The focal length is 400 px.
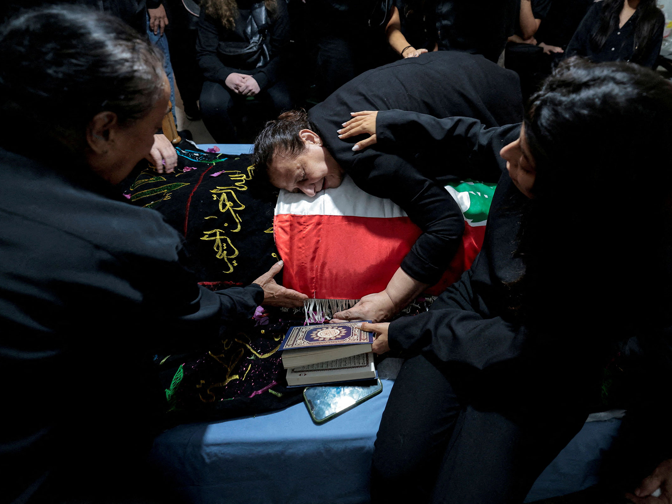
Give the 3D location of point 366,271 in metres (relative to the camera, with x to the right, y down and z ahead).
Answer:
(0.11, 0.07, 1.47)

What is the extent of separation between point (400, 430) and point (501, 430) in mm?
282

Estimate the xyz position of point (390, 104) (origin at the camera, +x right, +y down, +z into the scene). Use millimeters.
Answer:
(203, -545, 1478)

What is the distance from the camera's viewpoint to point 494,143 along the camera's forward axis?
1332mm

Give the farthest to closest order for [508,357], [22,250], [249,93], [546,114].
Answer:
[249,93]
[508,357]
[546,114]
[22,250]

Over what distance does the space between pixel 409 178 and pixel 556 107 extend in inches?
22.0

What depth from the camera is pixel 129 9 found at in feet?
7.20

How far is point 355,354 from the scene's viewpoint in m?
1.36

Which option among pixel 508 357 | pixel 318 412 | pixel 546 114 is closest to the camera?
pixel 546 114

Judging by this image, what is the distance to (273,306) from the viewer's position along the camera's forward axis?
1.56m

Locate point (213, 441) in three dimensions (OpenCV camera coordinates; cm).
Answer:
(-39, 61, 129)

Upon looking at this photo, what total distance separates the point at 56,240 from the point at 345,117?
104 cm

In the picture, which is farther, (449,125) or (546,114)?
(449,125)

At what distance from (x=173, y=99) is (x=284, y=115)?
169cm

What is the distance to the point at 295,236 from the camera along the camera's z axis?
4.83ft

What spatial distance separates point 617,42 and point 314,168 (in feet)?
7.80

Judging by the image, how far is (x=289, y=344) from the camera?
127 centimetres

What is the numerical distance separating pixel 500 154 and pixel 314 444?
1037 millimetres

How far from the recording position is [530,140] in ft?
3.00

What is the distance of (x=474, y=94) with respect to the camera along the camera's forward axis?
150cm

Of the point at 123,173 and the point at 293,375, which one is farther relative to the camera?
the point at 293,375

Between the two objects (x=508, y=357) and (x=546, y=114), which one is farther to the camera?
(x=508, y=357)

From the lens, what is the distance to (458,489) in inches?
42.5
